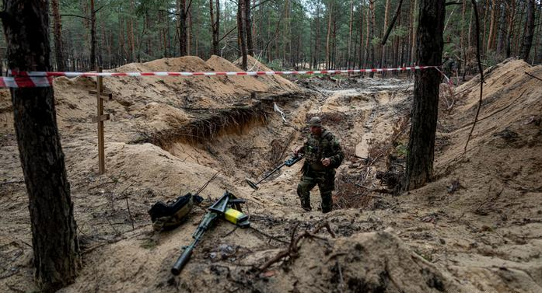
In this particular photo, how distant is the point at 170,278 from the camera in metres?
2.52

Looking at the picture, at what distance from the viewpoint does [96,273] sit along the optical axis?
280 cm

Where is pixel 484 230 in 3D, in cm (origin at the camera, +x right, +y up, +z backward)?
(231, -91, -353)

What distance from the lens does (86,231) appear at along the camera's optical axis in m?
3.57

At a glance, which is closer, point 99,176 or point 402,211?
point 402,211

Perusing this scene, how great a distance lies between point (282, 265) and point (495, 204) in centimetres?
308

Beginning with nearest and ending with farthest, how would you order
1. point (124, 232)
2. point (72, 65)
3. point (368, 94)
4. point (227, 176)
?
1. point (124, 232)
2. point (227, 176)
3. point (368, 94)
4. point (72, 65)

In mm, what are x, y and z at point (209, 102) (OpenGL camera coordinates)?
(-1925, 1365, -10219)

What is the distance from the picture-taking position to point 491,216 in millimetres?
3789

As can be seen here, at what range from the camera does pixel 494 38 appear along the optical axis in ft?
79.2

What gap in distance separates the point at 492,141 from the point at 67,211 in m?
5.59

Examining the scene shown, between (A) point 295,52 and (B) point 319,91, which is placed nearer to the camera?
(B) point 319,91

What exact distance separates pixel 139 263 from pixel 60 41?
13.8 m

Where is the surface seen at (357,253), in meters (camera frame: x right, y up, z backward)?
(0.61, -0.76, -2.31)

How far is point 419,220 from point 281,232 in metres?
1.77

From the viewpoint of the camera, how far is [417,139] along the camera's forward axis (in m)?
4.89

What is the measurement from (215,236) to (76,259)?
1188mm

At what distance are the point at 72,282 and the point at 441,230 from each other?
3.66 m

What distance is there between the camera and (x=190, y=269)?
255cm

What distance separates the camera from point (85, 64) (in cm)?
4375

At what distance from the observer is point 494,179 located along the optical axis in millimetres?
4359

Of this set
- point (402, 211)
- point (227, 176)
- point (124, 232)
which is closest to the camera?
point (124, 232)

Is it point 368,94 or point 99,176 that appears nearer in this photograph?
point 99,176
